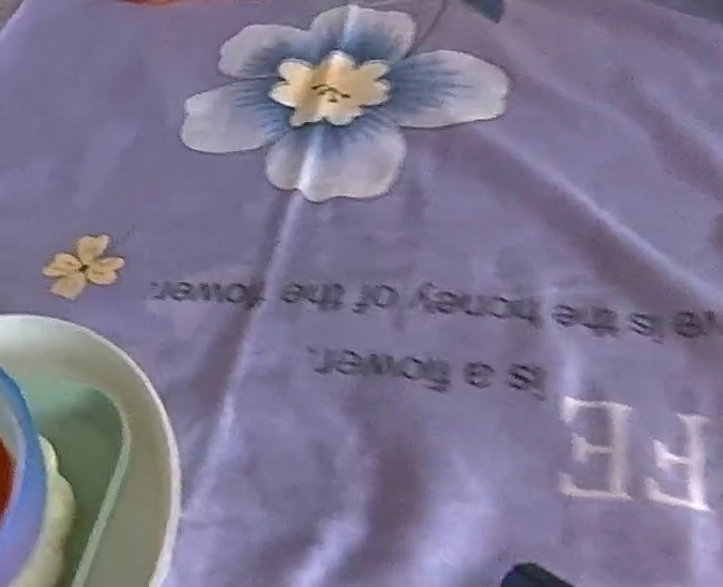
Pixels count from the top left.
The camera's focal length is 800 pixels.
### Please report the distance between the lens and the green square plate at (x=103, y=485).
10.1 inches

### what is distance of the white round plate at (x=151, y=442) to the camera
10.3 inches

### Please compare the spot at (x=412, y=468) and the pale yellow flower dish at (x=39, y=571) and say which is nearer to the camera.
the pale yellow flower dish at (x=39, y=571)

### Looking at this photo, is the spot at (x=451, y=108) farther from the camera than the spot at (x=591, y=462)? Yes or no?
yes

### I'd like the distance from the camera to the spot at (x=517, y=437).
10.9 inches

